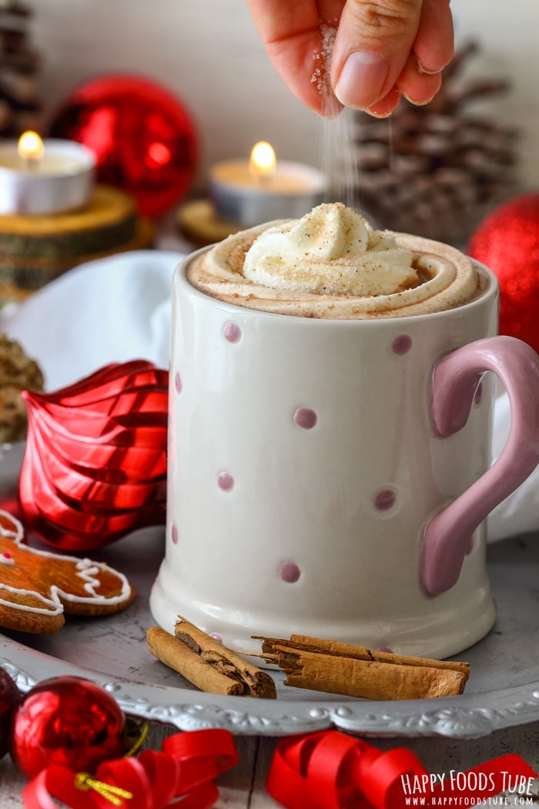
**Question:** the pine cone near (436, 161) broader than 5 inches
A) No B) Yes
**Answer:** A

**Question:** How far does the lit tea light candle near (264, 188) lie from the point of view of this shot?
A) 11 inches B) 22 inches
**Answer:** B

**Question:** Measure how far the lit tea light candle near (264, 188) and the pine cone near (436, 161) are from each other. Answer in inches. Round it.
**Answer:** 3 inches.

